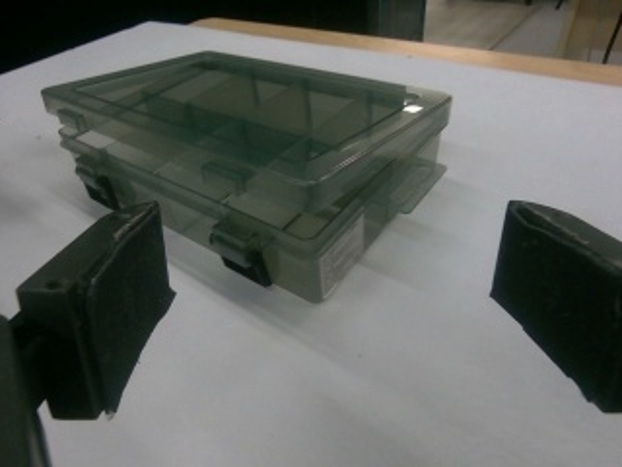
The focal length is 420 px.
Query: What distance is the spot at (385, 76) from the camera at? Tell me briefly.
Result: Depth: 37.5 cm.
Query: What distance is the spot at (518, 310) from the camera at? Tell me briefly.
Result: Depth: 9.5 cm.
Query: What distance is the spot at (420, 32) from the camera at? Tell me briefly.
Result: Depth: 196.0 cm.
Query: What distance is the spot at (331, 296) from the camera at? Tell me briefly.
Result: Depth: 19.3 cm.
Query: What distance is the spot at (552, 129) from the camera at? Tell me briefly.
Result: Depth: 28.8 cm.
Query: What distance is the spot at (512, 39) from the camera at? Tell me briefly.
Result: Depth: 232.3 cm.
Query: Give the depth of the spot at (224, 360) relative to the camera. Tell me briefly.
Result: Somewhere near 17.1 cm.
